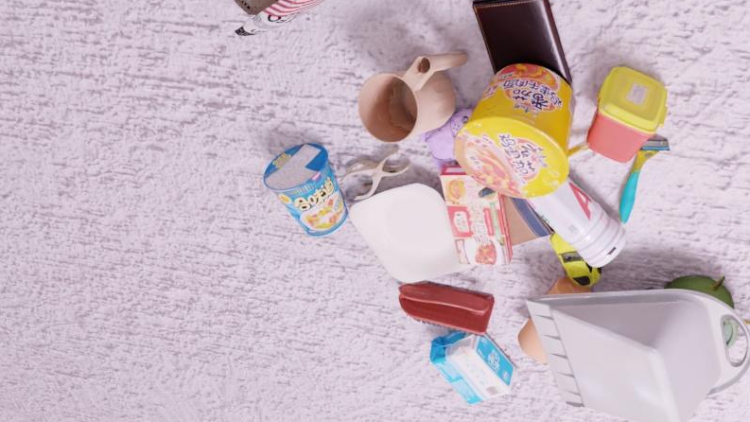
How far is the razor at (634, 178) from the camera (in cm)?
110.1
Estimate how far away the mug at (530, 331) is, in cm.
126.6
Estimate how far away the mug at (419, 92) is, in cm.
105.2
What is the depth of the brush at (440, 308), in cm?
131.7
